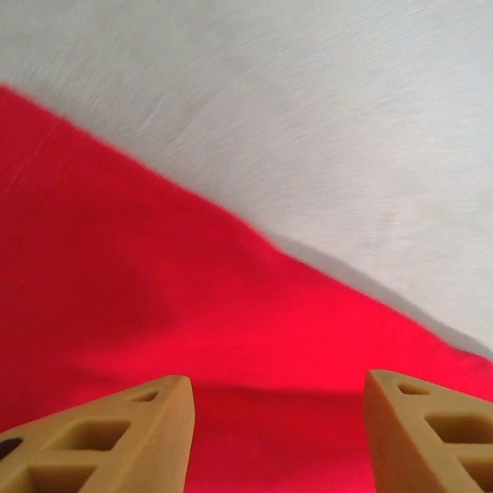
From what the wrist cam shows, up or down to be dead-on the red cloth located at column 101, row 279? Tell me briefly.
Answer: Camera frame says up.
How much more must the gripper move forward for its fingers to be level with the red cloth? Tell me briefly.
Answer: 2.6 cm ahead.
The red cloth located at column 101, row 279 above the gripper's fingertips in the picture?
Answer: Yes.
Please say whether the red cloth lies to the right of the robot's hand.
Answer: no
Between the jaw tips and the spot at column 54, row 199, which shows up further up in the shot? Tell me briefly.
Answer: The spot at column 54, row 199 is further up in the shot.
